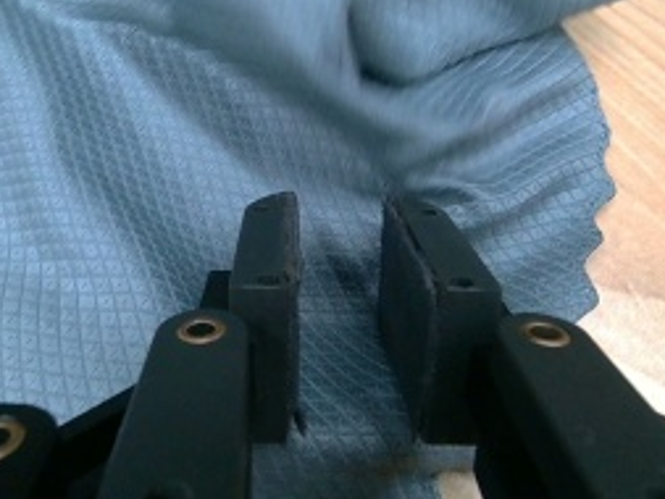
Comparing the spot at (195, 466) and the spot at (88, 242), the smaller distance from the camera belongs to the spot at (195, 466).
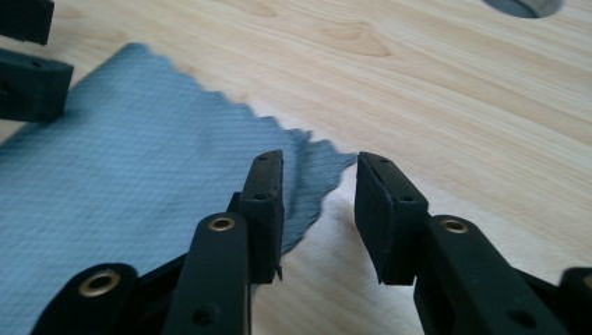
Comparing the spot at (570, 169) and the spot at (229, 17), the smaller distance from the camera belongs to the spot at (570, 169).
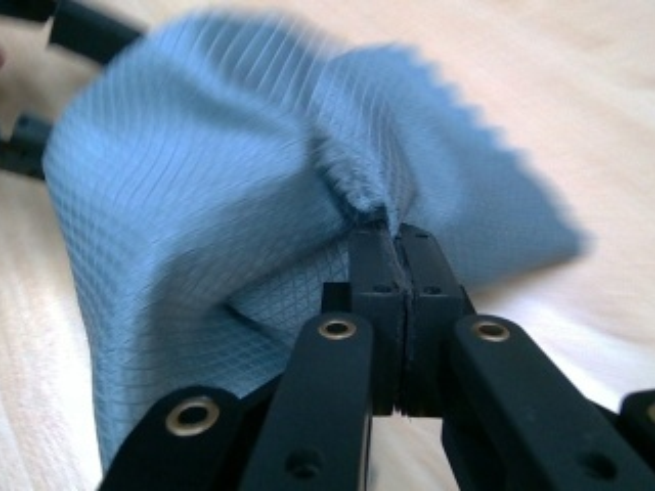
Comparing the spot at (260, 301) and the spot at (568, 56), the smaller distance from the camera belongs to the spot at (260, 301).
